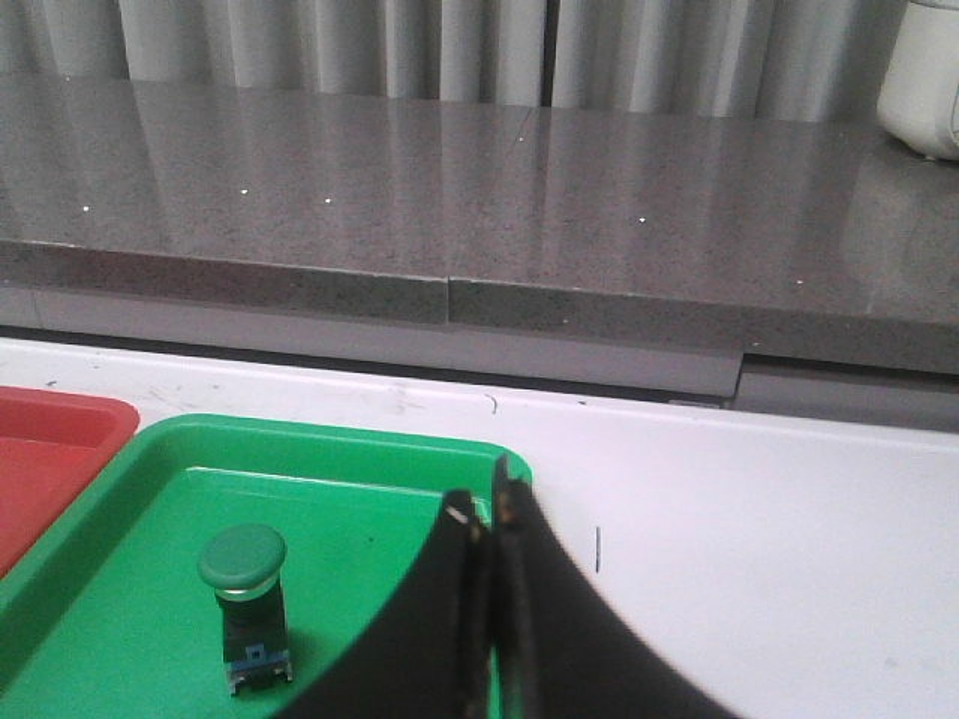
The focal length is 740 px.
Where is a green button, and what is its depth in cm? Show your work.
Position in the image: (244, 554)
Edges: (200, 557), (283, 557)
Size in the image = 283 − 200 = 83 px
Physical size ≈ 3.6 cm
Depth = focal length × physical size / size in the image = 740 × 3.6 / 83 = 32.1 cm
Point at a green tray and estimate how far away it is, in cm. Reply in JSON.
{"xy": [108, 610], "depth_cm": 38.9}
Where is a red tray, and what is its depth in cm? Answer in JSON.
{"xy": [57, 435], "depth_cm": 51.3}
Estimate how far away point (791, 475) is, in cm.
51.0
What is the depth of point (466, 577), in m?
0.09
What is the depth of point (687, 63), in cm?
110.9
